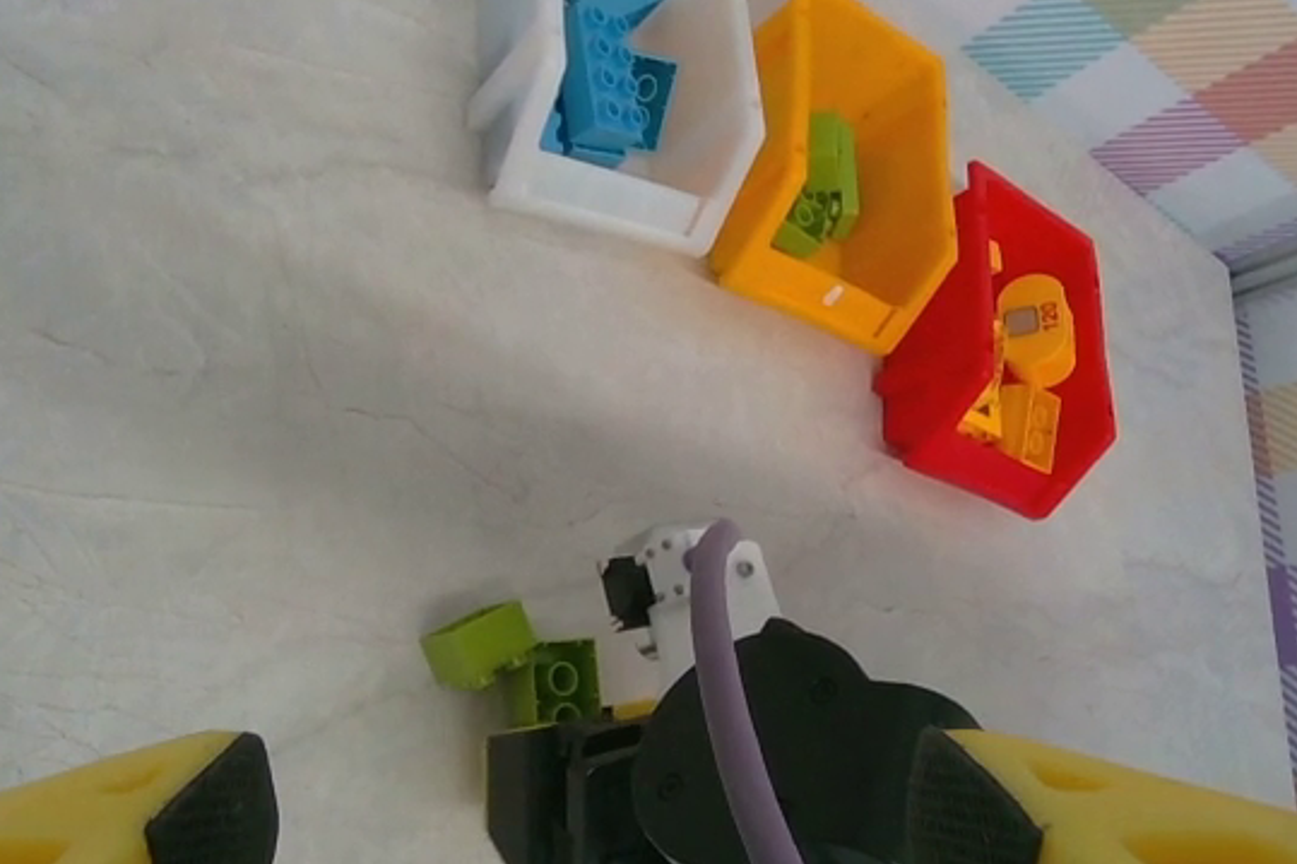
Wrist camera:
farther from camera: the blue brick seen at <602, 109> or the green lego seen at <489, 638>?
The blue brick
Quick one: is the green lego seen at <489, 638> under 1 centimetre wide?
No
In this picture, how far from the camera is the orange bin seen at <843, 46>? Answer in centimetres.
Roughly 54.0 centimetres
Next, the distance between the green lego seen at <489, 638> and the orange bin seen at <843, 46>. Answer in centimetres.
Roughly 39.6 centimetres
